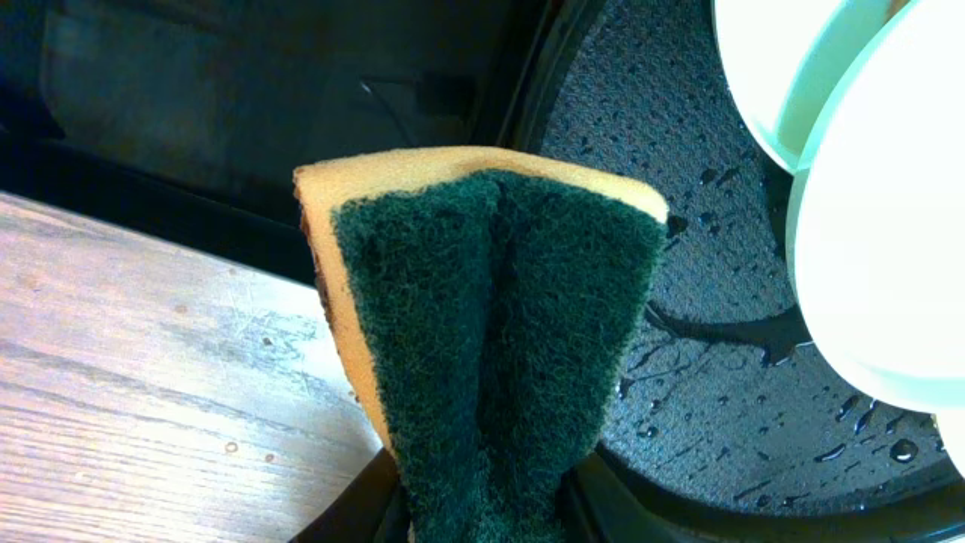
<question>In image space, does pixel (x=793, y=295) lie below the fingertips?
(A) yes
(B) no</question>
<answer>B</answer>
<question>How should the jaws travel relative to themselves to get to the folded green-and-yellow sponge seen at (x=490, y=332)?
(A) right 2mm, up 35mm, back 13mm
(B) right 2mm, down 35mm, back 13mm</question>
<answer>A</answer>
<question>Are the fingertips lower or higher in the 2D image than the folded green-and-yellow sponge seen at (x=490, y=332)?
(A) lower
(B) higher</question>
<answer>A</answer>
